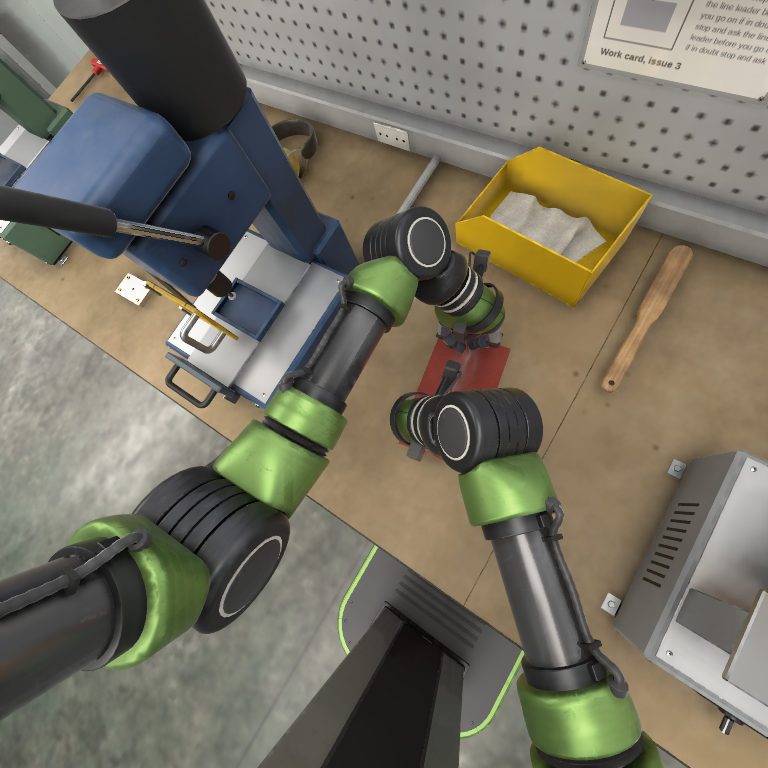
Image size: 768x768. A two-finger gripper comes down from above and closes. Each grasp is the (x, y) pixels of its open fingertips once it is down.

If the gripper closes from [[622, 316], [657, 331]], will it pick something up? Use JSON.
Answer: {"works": true}

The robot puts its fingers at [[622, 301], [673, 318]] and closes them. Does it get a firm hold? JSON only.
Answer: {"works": true}

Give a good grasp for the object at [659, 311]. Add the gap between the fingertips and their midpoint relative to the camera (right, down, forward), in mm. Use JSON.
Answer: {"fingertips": [[624, 317], [656, 330]], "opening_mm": 49, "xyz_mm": [402, -94, 624]}

